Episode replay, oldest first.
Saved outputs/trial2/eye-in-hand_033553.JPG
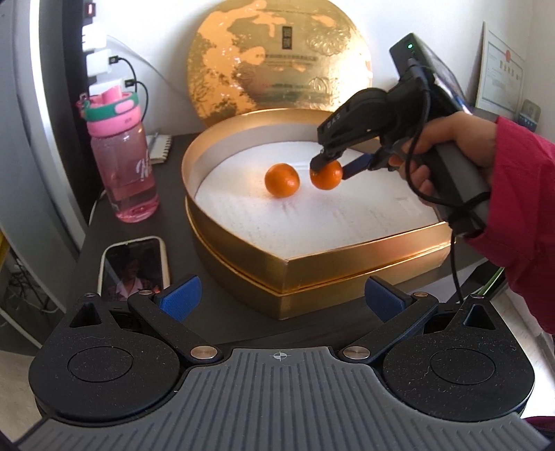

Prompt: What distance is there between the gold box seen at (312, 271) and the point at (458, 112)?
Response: About 16.9 cm

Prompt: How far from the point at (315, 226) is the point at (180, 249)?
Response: About 15.8 cm

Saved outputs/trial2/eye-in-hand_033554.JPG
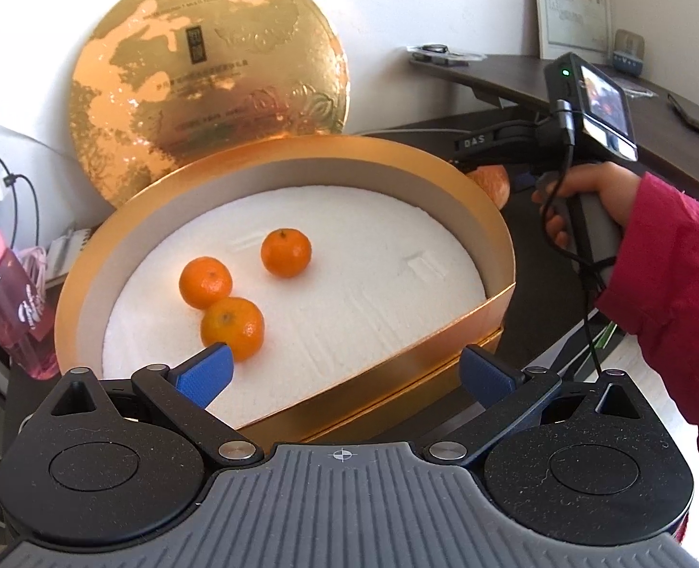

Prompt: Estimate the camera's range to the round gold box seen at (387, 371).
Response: About 17.6 cm

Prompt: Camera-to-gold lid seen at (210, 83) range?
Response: About 34.3 cm

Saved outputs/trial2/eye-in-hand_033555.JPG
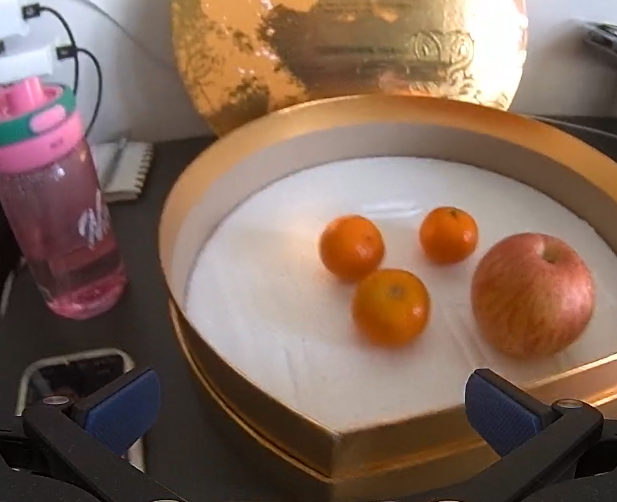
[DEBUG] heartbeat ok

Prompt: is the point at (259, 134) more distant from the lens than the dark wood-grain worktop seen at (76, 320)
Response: Yes

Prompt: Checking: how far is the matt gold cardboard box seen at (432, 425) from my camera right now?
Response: About 18.3 cm

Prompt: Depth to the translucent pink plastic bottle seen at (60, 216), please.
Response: About 28.1 cm

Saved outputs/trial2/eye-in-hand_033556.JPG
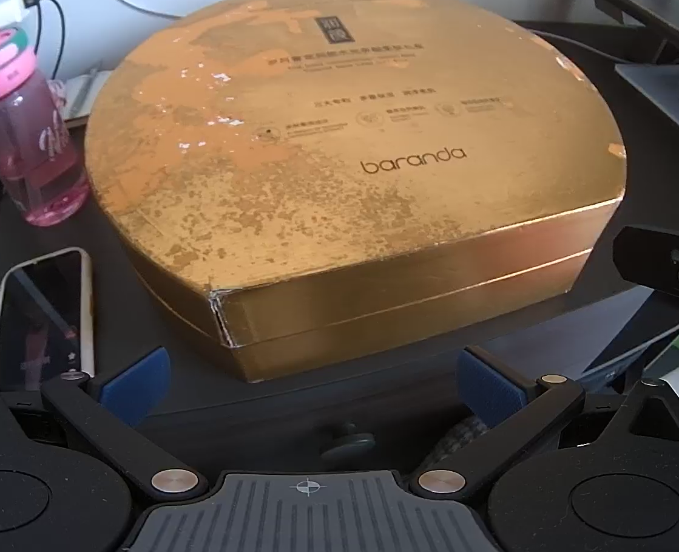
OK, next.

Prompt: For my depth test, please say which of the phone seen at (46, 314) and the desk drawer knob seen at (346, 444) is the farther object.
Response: The desk drawer knob

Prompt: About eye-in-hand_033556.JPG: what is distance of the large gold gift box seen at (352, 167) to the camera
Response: About 21.8 cm

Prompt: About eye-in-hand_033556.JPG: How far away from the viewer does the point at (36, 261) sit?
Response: About 28.9 cm

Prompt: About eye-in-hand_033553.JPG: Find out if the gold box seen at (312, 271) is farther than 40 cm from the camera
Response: No

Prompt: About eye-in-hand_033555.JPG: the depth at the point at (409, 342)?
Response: About 29.0 cm

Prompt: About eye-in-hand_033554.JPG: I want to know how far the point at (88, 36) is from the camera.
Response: About 27.8 cm

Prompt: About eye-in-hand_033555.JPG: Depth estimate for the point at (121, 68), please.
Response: About 48.4 cm

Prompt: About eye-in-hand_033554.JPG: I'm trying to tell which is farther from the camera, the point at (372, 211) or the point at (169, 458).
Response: The point at (372, 211)

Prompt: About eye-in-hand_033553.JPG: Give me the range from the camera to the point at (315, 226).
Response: About 30.1 cm

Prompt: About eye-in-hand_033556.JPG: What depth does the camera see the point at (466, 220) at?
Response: About 20.0 cm

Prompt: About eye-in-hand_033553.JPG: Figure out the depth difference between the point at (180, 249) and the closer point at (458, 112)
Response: About 12.6 cm

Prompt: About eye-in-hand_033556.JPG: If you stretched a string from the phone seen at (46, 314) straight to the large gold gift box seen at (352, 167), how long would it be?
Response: About 22.4 cm

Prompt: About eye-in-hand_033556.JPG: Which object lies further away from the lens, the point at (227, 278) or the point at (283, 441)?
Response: The point at (283, 441)

